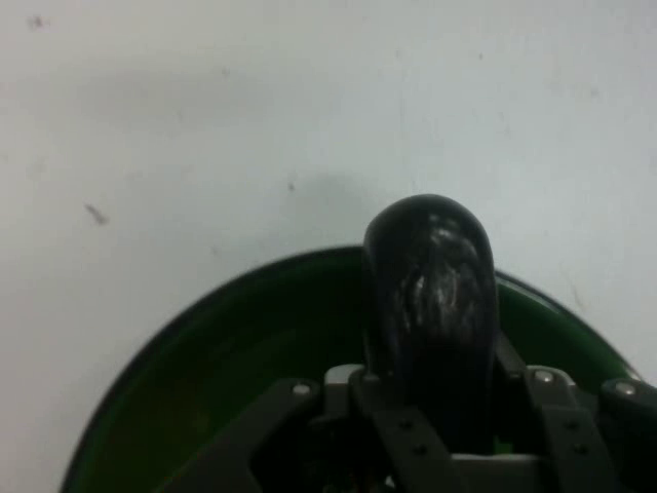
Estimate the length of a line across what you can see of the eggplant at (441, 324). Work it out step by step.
Real size ~ 2.9 cm
Edges: (380, 330), (498, 319)
Size in pixels = sqrt((498 - 380)**2 + (330 - 319)**2) = 119 px
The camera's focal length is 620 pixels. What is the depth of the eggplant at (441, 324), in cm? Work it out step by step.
Distance from the camera = focal length * real size / size in pixels = 620 * 2.9 / 119 = 15.1 cm
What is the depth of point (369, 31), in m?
0.292
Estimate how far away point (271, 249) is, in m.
0.265
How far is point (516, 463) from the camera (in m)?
0.108
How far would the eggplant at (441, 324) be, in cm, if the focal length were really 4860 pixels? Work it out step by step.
Distance from the camera = focal length * real size / size in pixels = 4860 * 2.9 / 119 = 118.4 cm
